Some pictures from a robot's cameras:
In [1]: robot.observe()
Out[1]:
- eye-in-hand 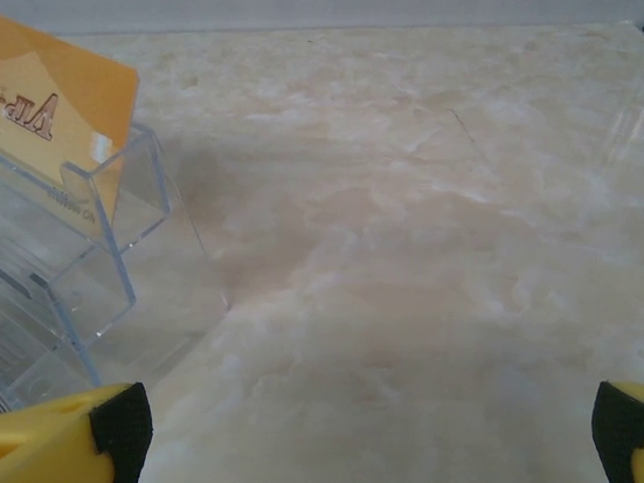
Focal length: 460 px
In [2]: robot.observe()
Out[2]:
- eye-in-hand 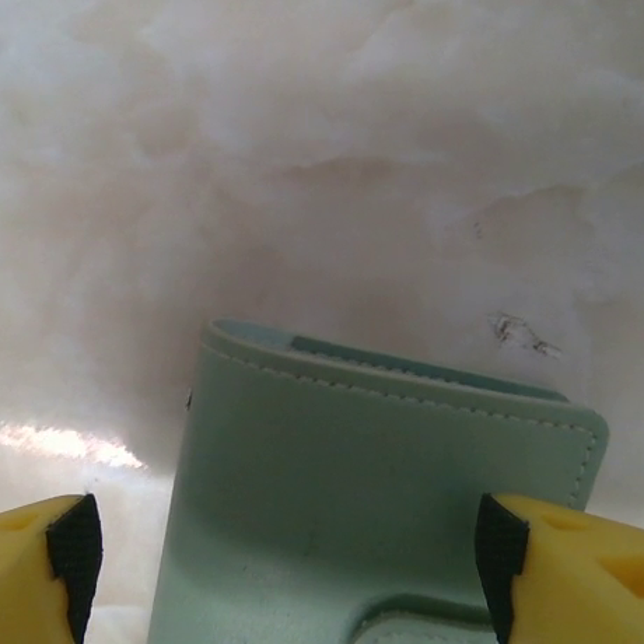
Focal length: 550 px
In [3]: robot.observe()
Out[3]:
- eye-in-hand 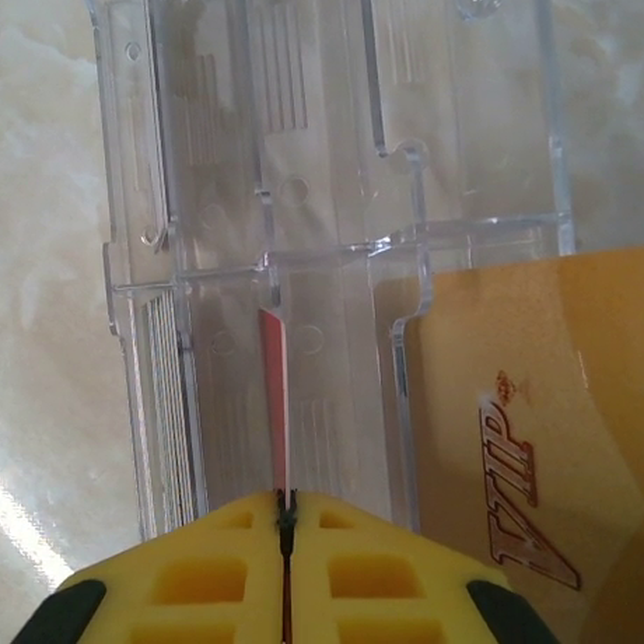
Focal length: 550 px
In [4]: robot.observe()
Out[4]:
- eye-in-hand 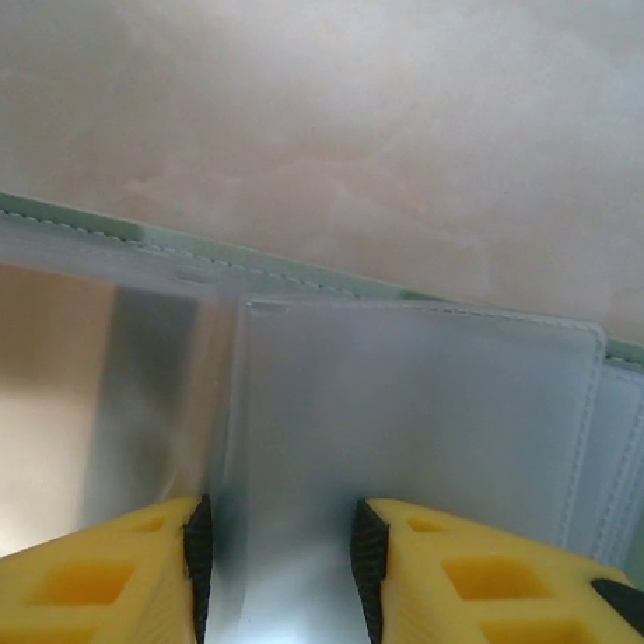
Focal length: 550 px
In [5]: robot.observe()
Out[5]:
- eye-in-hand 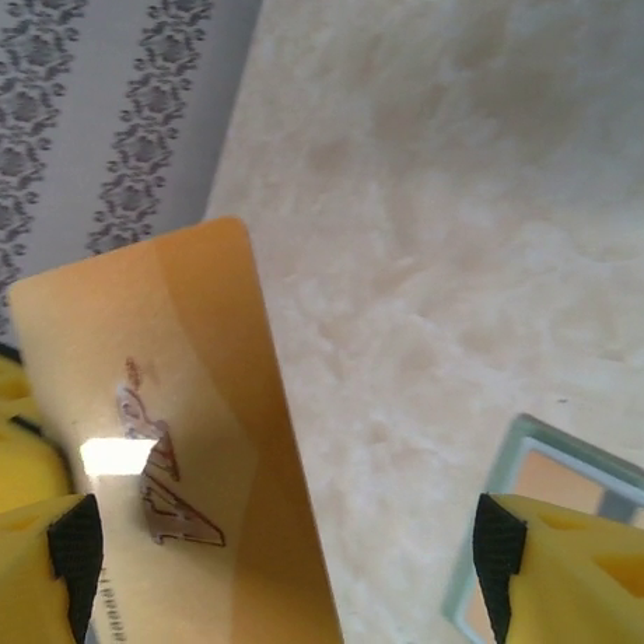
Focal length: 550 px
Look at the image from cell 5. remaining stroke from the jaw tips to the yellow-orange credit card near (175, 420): 0.7 cm
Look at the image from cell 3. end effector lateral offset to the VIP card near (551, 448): 4.0 cm right
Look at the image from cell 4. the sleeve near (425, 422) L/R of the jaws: Right
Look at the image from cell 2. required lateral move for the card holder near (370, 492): Right
